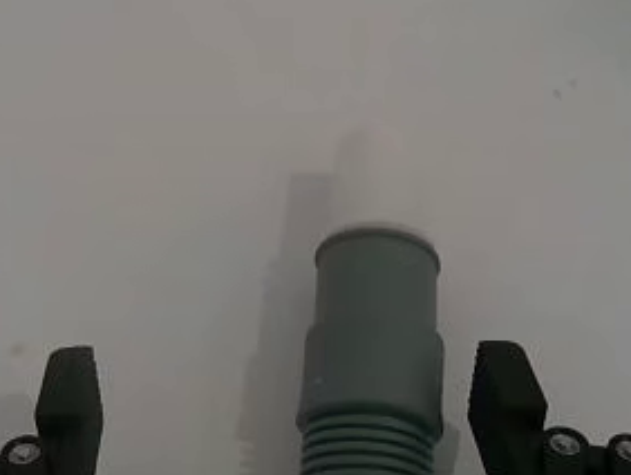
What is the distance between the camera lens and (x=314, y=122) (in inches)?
8.40

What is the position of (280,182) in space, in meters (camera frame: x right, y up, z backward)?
(-0.008, 0.013, -0.205)

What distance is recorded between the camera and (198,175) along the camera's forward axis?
20.6cm

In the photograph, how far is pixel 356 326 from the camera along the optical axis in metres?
0.16

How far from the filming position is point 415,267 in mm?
169

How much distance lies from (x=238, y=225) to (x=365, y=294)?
4.6 centimetres

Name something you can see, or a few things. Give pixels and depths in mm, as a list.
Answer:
- ribbed pipe [374,382]: 155 mm

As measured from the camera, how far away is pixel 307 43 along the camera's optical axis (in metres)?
0.23

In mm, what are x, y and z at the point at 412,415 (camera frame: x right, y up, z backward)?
(17, -31, -154)

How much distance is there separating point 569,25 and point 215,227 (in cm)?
10.7

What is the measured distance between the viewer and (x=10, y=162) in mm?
207

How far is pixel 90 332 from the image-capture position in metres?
0.18

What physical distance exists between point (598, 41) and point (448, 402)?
0.361 feet

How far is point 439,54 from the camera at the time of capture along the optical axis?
22.3cm
